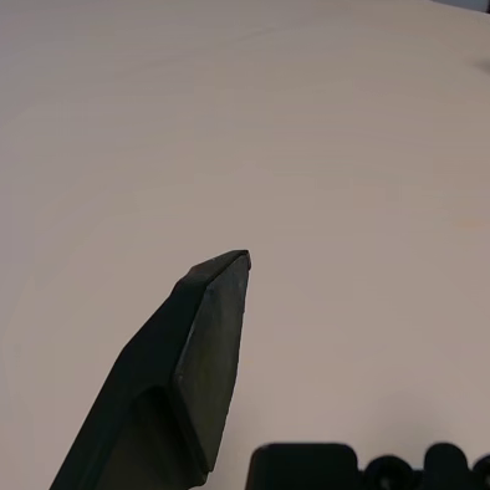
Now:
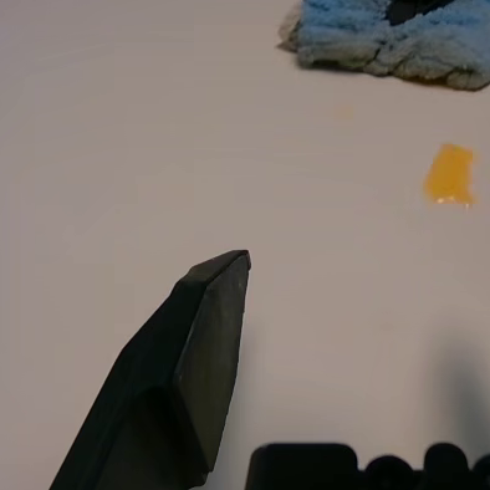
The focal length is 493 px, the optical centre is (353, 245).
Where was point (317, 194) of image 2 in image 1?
[434, 285]
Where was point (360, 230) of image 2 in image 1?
[469, 323]
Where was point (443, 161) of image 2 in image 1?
out of view
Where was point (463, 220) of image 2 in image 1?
out of view
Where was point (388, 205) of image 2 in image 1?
out of view
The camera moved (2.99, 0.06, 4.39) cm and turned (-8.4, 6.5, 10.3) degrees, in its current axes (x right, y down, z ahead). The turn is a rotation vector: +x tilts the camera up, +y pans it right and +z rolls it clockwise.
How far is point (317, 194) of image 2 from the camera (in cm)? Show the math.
In image 1: (434, 285)
Lens distortion: small
With the camera's turn undone = (434, 285) rotated by (8.4, -6.5, -10.3) degrees = (377, 203)
Shift in x = 377 − 317 = 60 px
Pixels from centre = 377 − 353 = 24 px
Depth = (focal length × move right − pixels from centre × move ahead) / shift = (493 × 2.99 − 24 × 4.39) / 60 = (1474.07 − 105.36) / 60 = 1368.71 / 60 = 22.8 cm
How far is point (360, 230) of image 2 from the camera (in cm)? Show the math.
In image 1: (469, 323)
Lens distortion: small
With the camera's turn undone = (469, 323) rotated by (8.4, -6.5, -10.3) degrees = (416, 233)
Shift in x = 416 − 360 = 56 px
Pixels from centre = 416 − 353 = 63 px
Depth = (focal length × move right − pixels from centre × move ahead) / shift = (493 × 2.99 − 63 × 4.39) / 56 = (1474.07 − 276.57) / 56 = 1197.5 / 56 = 21.4 cm
